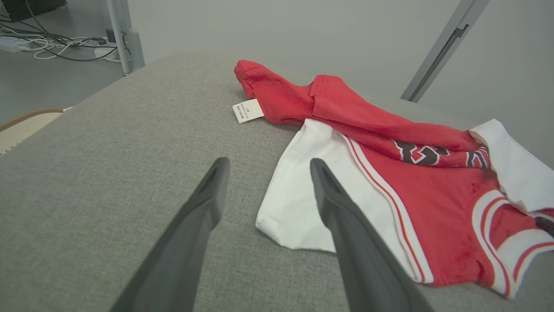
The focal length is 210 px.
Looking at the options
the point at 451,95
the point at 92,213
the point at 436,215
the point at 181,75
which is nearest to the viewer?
the point at 92,213

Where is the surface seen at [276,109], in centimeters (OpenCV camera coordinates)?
(-0.1, -4.6, 24.5)

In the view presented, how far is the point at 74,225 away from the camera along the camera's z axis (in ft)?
0.474

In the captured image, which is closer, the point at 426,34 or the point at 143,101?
the point at 143,101

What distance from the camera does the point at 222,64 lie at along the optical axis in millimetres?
383

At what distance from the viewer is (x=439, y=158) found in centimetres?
23.5

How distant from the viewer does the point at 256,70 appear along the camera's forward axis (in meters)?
0.266

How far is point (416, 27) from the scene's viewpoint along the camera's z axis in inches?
22.76

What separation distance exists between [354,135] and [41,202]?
0.909 feet

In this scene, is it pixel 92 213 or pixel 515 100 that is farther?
pixel 515 100

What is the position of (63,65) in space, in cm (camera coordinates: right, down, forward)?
(-109.2, -43.0, 104.1)

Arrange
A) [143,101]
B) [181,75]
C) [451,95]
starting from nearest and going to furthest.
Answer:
1. [143,101]
2. [181,75]
3. [451,95]

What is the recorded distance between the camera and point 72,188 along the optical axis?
163mm

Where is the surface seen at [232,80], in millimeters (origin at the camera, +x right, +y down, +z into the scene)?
(-70, -108, 333)

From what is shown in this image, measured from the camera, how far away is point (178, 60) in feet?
1.244

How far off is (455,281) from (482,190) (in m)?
0.121

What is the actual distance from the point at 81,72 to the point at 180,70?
109.6cm

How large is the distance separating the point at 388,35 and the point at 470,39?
8.64 inches

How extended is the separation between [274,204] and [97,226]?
128 mm

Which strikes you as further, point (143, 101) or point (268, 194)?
point (143, 101)

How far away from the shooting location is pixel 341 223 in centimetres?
7.2

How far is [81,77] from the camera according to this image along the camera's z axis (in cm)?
99.5

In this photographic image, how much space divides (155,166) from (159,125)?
0.060 metres
